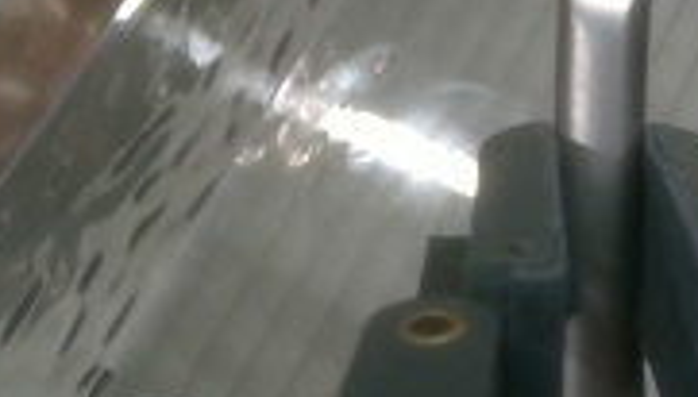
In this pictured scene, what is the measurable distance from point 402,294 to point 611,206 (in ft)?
0.383

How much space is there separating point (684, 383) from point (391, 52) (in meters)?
0.154

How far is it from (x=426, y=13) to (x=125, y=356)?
4.29 inches

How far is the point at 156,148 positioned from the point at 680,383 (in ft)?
0.410

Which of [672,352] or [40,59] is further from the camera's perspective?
[40,59]

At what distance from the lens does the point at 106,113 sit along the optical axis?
0.503ft

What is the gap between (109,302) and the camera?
0.627 ft

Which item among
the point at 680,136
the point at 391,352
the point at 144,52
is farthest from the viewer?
the point at 144,52

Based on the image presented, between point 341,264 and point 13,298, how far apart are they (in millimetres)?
74

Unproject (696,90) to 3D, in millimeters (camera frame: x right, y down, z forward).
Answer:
(89, -27, 203)

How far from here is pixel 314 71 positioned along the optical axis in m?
0.217

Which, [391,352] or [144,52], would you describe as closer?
[391,352]

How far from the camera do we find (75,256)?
0.168 m

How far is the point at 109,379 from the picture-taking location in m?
0.208

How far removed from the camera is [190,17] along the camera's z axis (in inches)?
6.37

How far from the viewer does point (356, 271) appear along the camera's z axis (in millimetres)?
206

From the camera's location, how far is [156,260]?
0.202m

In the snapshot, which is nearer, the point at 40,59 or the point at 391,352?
the point at 391,352

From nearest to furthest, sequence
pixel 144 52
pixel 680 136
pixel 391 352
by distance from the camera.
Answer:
pixel 391 352, pixel 680 136, pixel 144 52

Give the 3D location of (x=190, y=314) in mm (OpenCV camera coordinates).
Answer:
(-35, 26, 209)

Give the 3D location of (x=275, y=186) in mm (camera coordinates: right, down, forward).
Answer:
(-17, -3, 212)

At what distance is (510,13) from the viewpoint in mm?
213
